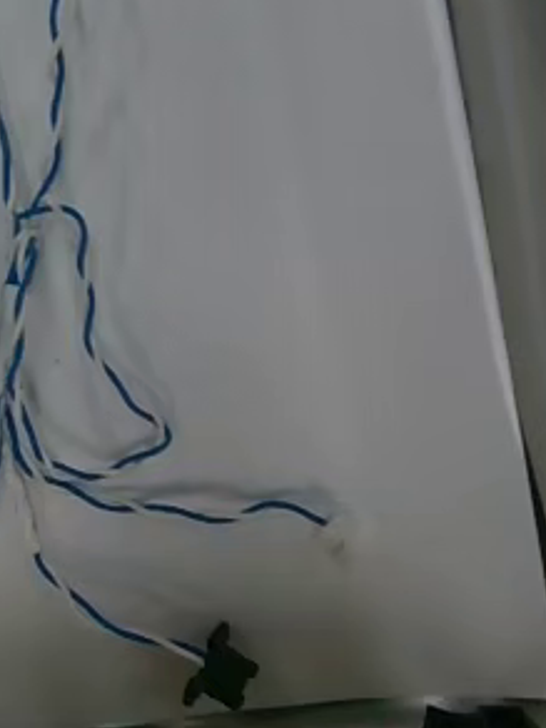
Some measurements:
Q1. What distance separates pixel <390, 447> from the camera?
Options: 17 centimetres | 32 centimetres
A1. 17 centimetres

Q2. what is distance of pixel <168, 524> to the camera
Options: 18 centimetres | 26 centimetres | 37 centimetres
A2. 18 centimetres

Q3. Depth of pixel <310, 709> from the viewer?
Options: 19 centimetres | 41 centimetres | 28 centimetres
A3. 19 centimetres

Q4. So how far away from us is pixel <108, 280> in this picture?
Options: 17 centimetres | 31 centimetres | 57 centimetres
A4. 17 centimetres

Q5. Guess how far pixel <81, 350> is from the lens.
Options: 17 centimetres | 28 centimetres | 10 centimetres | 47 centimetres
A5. 17 centimetres

